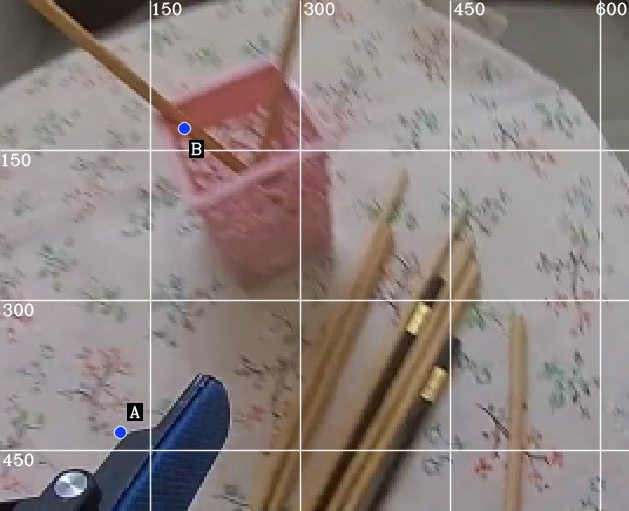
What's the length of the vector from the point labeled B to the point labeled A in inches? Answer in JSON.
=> {"result_in": 7}
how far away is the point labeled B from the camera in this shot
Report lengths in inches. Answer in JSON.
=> {"result_in": 10}
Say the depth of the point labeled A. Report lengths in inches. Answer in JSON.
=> {"result_in": 11}
